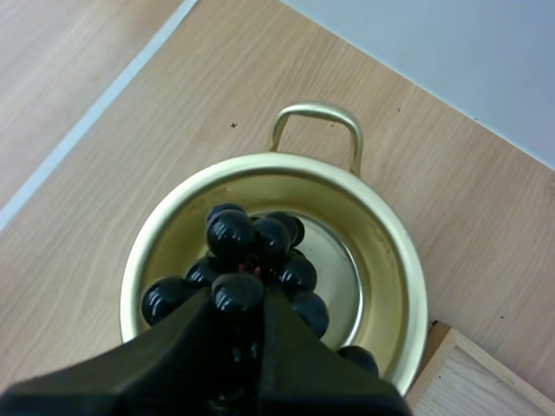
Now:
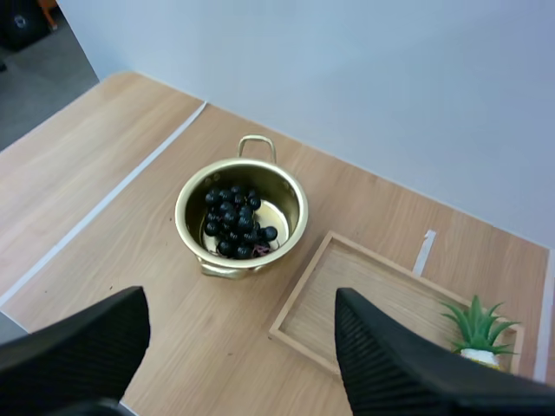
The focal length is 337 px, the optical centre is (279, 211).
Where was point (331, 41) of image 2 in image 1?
out of view
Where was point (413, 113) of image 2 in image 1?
out of view
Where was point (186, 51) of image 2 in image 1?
out of view
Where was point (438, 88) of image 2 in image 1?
out of view
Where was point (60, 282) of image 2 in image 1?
out of view
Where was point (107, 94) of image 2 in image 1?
out of view
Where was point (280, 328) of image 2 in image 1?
out of view
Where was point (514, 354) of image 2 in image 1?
out of view
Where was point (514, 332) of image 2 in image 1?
out of view
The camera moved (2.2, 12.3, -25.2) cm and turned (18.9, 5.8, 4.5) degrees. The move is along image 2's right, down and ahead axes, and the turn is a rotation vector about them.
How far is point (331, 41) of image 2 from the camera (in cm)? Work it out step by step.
Same point in image 1: out of view, so can't triangulate
Estimated depth ≈ 41.0 cm
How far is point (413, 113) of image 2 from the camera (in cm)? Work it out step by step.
Same point in image 1: out of view, so can't triangulate
Estimated depth ≈ 43.1 cm
